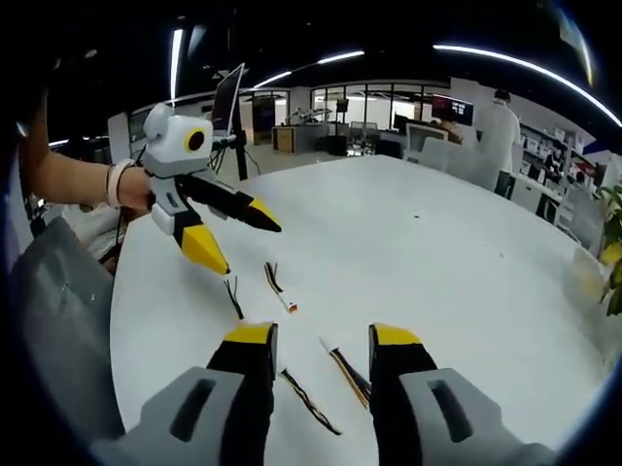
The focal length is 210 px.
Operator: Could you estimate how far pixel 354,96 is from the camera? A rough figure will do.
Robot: 16 feet
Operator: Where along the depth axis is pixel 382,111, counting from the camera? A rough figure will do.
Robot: 15 feet
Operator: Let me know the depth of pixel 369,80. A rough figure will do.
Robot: 14 feet
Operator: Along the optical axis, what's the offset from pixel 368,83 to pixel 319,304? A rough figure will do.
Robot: -14 feet
